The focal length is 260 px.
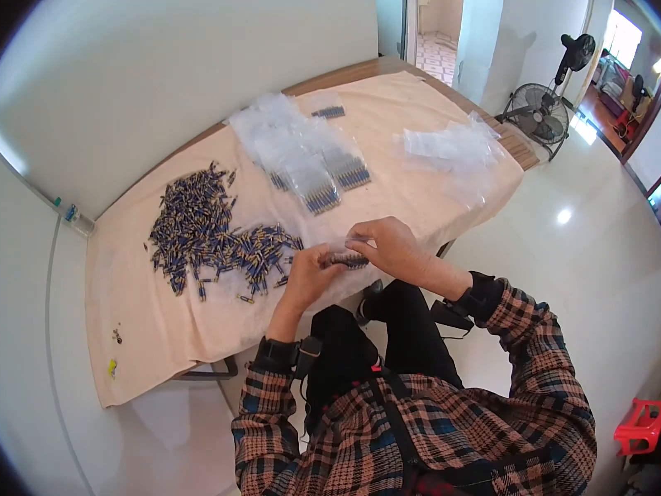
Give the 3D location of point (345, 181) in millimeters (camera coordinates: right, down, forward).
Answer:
(30, -140, 519)

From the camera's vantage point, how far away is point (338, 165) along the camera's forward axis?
0.528 meters

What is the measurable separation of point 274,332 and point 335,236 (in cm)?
20.6

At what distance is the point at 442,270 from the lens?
0.313 meters

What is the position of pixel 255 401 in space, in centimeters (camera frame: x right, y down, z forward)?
(-11.3, 22.4, 31.4)

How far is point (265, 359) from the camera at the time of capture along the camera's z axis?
13.41 inches

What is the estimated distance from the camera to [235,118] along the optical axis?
24.77 inches

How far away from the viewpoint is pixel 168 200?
604 millimetres

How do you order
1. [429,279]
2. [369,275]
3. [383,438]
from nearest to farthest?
1. [383,438]
2. [429,279]
3. [369,275]

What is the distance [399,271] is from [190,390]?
106.9cm

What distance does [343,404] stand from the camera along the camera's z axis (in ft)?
1.396

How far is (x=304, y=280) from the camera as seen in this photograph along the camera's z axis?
1.212ft

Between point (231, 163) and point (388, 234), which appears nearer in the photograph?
point (388, 234)

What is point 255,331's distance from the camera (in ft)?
1.384

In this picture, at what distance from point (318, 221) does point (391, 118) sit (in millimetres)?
356

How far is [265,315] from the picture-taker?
432 mm

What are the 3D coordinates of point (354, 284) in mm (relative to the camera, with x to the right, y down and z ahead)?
(43, 65, 452)

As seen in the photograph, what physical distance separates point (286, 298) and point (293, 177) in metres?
0.255

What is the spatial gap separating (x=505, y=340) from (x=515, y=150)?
1.675 ft

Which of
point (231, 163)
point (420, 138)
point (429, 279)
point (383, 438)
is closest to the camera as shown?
point (383, 438)

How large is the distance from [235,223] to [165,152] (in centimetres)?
57.9

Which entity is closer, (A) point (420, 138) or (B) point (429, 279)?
(B) point (429, 279)

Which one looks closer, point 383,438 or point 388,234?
point 383,438
